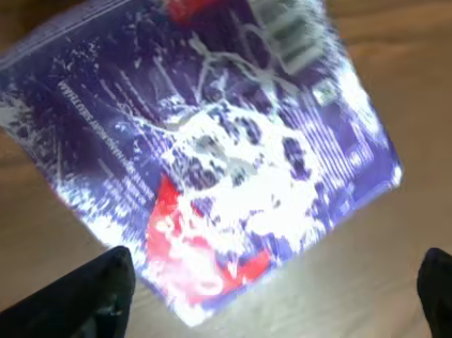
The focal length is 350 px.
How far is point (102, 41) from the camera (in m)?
0.103
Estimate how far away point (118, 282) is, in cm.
9.4
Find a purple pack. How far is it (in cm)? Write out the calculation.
Position in the image: (179, 102)
Edges: (71, 208), (333, 27)
Size in pixels = √((333 - 71)² + (208 - 27)²) = 318 px
Physical size ≈ 10.8 cm
Depth = focal length · physical size / size in pixels = 350 · 10.8 / 318 = 11.9 cm
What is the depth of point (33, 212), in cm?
16.3
